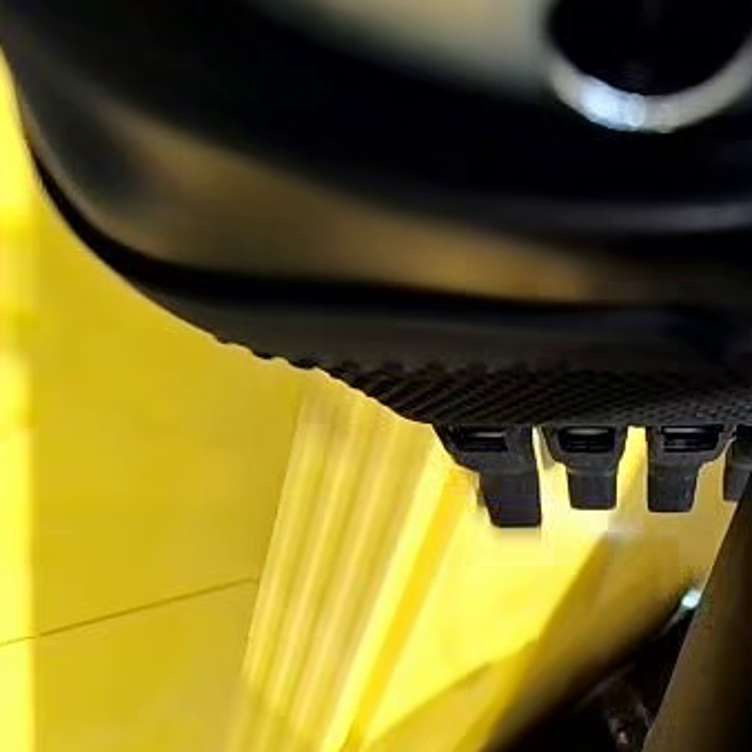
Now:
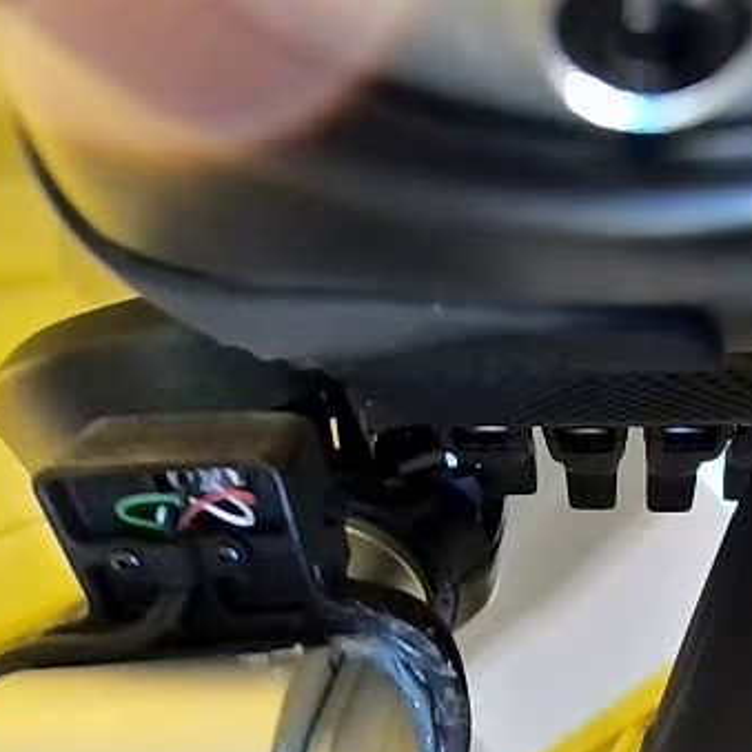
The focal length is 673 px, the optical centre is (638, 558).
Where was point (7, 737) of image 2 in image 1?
out of view
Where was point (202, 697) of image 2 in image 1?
out of view
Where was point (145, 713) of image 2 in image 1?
out of view
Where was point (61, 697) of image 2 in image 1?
out of view
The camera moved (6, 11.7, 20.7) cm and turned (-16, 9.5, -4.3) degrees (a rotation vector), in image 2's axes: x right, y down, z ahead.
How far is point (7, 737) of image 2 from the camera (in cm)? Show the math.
In image 1: out of view, so can't triangulate
Depth ≈ 8.0 cm
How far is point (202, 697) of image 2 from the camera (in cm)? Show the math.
In image 1: out of view, so can't triangulate
Depth ≈ 8.5 cm
